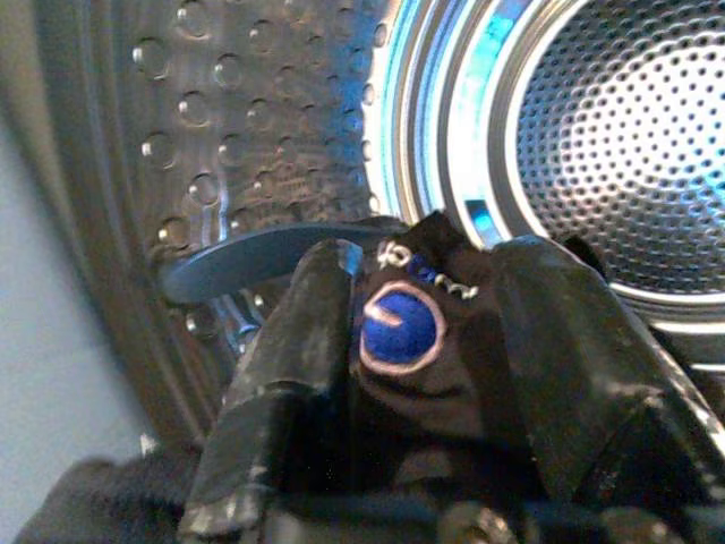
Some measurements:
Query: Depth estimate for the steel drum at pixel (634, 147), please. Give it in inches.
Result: About 18.7 inches
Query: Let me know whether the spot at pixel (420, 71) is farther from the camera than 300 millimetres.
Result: Yep
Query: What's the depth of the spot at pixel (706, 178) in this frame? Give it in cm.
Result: About 45.0 centimetres
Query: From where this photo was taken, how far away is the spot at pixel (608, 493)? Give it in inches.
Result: About 2.4 inches
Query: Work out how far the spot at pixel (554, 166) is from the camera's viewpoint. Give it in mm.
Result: About 510 millimetres
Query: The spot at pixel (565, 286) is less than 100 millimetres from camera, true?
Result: Yep
